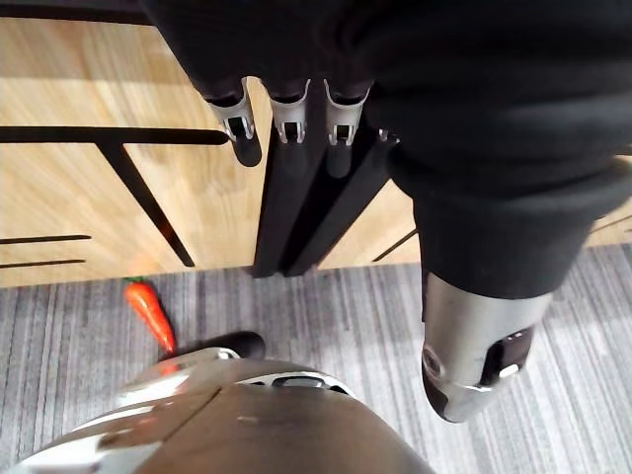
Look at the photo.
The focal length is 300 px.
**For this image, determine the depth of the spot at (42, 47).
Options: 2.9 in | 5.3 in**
5.3 in

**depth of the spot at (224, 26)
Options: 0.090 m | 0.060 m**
0.060 m

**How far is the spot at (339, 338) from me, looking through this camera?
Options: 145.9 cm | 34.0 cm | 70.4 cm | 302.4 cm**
70.4 cm

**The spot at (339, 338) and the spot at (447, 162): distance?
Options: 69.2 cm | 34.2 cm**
69.2 cm

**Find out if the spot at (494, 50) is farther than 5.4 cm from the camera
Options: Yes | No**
No

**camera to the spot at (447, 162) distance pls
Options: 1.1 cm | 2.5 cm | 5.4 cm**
5.4 cm

